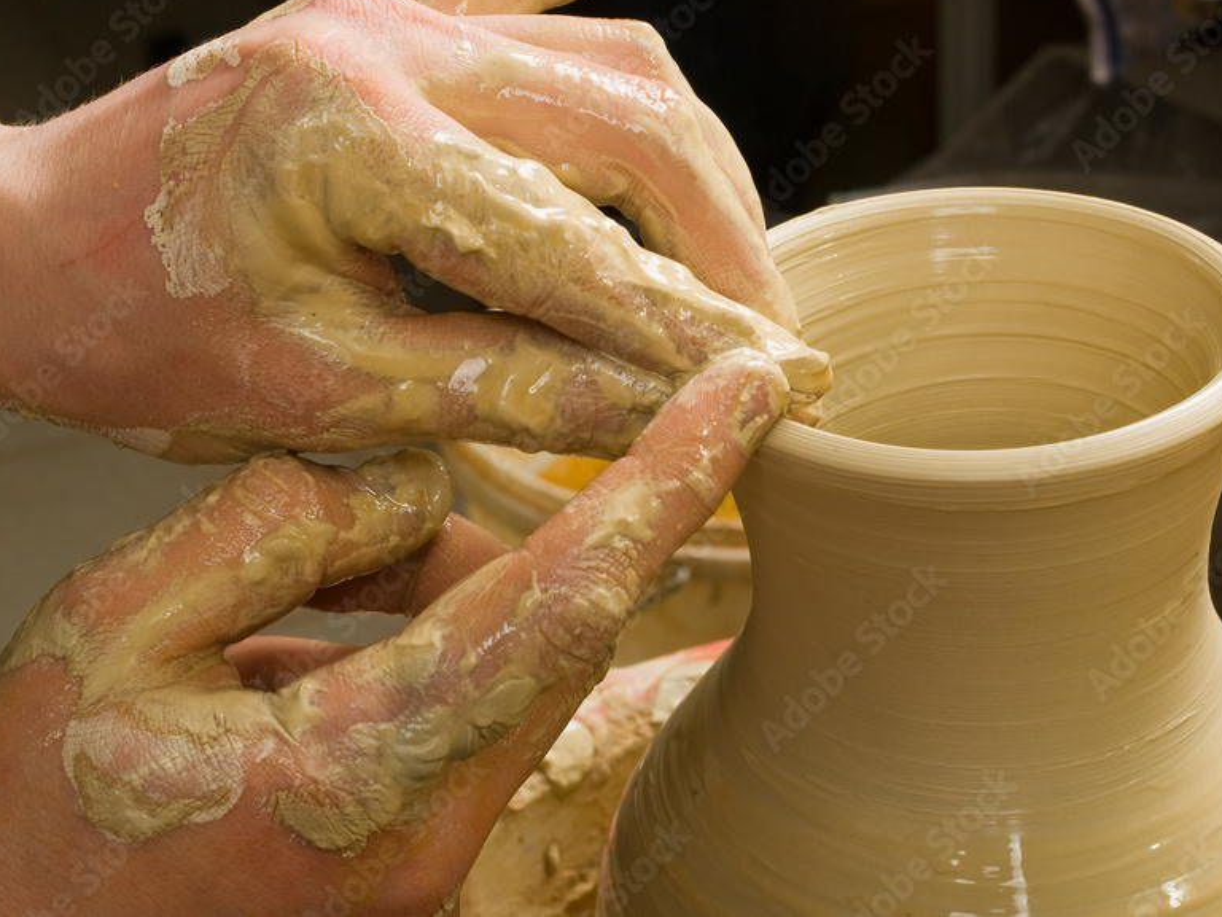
### which is nearer, point (955,419) or the clay pot rim @ (1082,449)
the clay pot rim @ (1082,449)

### which is nearer, point (355,352) or point (1087,338)
point (355,352)

### which is nearer, point (928,401) or the pot neck @ (977,608)
the pot neck @ (977,608)

### In three-dimensional space, how far apart are the clay pot rim @ (1082,449) and the pot neck @ (977,608)? A rough figure will do.
about 5 centimetres

### Compute the norm of the vector from point (955,419) to point (928,401). A rough figure will do.
about 1 centimetre

### Determine the distance from point (1087,338) to point (355,352). A rough figure will do.
about 21 centimetres

